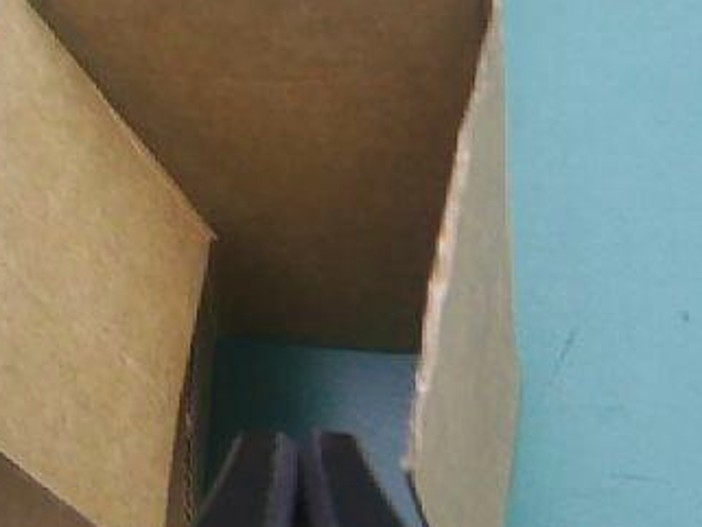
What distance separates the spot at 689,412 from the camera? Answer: approximately 352 millimetres
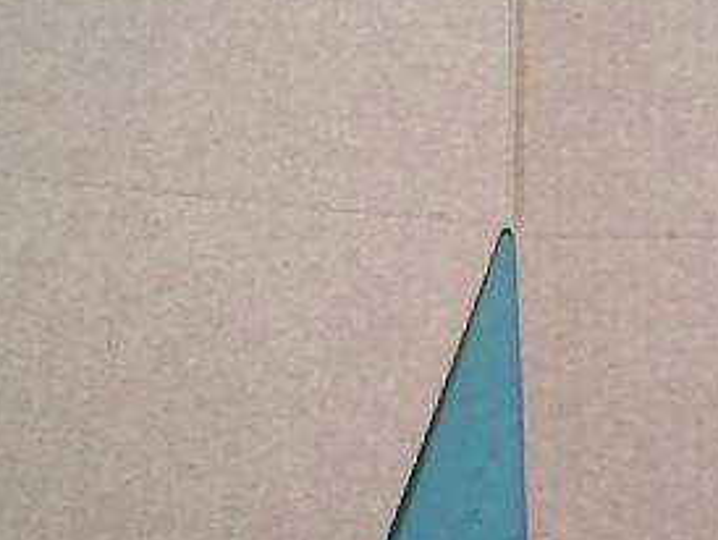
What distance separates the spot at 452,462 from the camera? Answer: approximately 263 millimetres
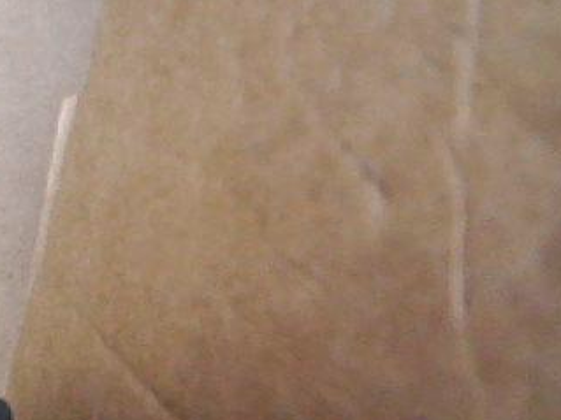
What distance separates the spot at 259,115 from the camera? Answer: approximately 99 millimetres
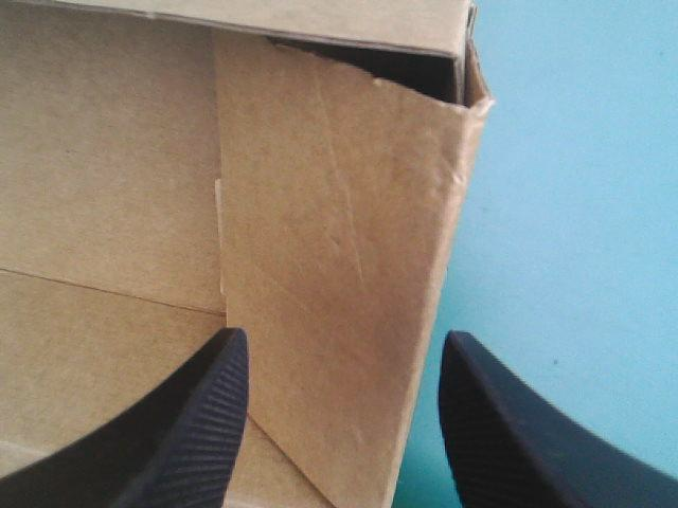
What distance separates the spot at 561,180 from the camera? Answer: approximately 275 millimetres
